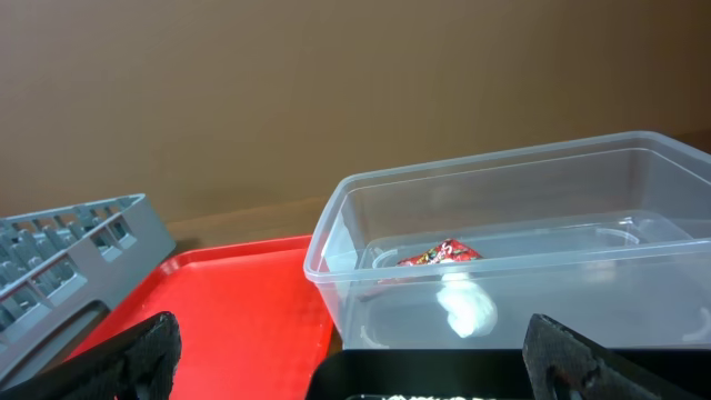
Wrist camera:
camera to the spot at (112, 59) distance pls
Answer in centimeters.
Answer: I'd say 58.7 centimeters.
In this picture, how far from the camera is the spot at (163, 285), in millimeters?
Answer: 495 millimeters.
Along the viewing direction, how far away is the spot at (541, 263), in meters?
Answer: It's about 0.217 meters away.
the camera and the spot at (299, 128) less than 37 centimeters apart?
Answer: nope
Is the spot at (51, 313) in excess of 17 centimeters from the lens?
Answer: yep
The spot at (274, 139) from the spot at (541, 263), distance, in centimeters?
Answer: About 48.7 centimeters apart.
